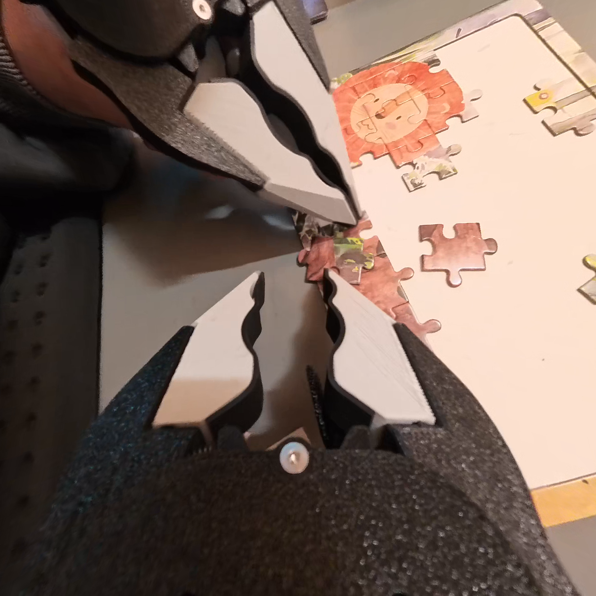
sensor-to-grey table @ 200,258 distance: 18 centimetres.
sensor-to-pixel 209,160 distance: 10 centimetres.
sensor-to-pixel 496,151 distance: 16 centimetres.
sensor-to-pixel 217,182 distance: 20 centimetres.
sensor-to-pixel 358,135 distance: 18 centimetres.
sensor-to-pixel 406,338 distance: 9 centimetres.
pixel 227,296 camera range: 11 centimetres.
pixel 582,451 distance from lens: 12 centimetres.
